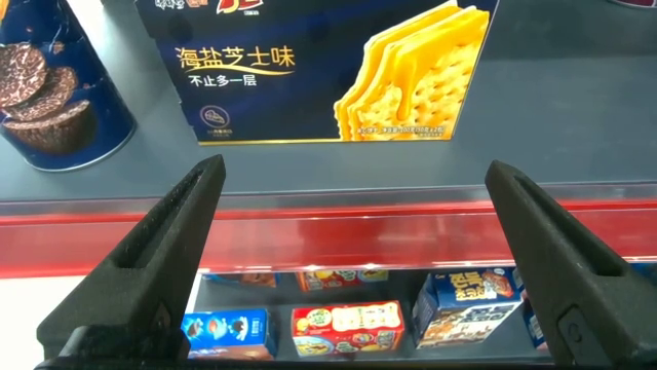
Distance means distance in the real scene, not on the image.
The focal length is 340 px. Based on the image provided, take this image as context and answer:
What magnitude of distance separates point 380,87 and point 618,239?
0.516 feet

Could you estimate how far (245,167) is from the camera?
19.5cm

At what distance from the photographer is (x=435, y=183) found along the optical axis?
185 millimetres

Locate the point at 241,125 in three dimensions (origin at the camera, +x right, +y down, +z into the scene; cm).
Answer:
(-5.0, -3.7, 19.6)

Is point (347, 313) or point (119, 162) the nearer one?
point (119, 162)

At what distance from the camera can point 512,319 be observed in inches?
19.95

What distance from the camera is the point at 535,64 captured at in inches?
9.93

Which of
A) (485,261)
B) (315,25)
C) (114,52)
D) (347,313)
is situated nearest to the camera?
(315,25)

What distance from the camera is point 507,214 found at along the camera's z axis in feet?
0.36

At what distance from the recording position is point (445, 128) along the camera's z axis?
19.8 centimetres

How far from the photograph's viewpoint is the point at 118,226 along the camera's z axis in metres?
0.18

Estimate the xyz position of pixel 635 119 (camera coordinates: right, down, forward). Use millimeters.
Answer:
(198, -44, 213)

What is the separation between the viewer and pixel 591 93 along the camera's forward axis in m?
0.23

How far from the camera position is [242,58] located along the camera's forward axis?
16.3 centimetres

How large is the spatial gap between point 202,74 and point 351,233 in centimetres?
11.3

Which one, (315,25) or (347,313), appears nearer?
(315,25)

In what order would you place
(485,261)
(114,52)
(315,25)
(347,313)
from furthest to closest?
1. (347,313)
2. (114,52)
3. (485,261)
4. (315,25)

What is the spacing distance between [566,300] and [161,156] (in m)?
0.21

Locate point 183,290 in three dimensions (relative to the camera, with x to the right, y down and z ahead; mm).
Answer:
(-39, 28, 91)

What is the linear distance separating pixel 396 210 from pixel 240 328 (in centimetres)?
32.8

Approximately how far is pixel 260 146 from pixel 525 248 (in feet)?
0.50

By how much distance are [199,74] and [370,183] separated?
10.5 centimetres

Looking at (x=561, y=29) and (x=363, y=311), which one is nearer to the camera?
(x=561, y=29)
